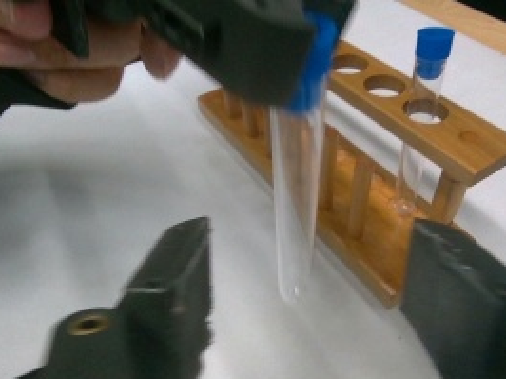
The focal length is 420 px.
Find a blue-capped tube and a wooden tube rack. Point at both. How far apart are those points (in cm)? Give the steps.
Blue-capped tube: at (297, 119), depth ≈ 10.4 cm
Wooden tube rack: at (465, 145), depth ≈ 19.1 cm
Gap across the image ≈ 8.4 cm
Depth gap = 19.1 - 10.4 = 8.7 cm
Distance = √(gap across the image² + depth gap²) = √(8.4² + 8.7²) = 12.1 cm
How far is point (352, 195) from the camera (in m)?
0.226
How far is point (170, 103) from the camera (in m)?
0.381
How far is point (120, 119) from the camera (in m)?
0.370
